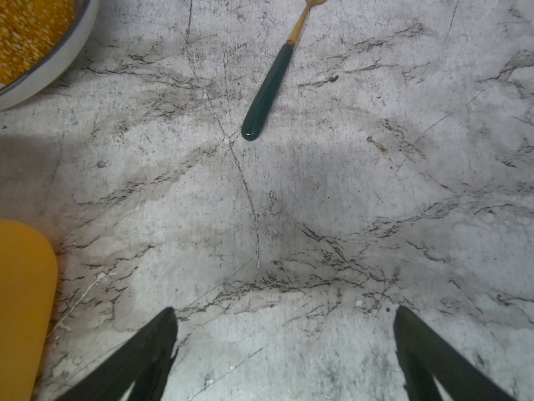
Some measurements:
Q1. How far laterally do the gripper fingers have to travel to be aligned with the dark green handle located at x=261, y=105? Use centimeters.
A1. Left by 2.1 centimetres.

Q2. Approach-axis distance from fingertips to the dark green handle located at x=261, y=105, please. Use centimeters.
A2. 12.5 centimetres.

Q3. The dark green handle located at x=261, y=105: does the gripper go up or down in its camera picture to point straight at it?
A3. Up.

